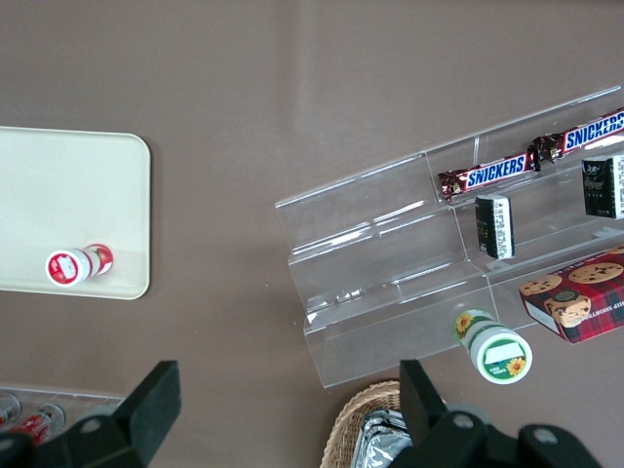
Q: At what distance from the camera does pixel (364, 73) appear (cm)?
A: 55.8
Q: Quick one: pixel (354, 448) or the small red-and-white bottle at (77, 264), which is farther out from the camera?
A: pixel (354, 448)
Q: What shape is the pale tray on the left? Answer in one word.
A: Rectangular
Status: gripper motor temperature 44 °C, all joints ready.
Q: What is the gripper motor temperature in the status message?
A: The gripper motor temperature is 44 °C.
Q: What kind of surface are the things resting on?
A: They are on a plain, brownish-grey surface.
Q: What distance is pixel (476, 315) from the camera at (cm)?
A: 39.9
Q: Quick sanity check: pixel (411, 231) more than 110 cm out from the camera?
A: no
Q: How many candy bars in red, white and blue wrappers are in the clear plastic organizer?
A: There are two candy bars in the organizer.
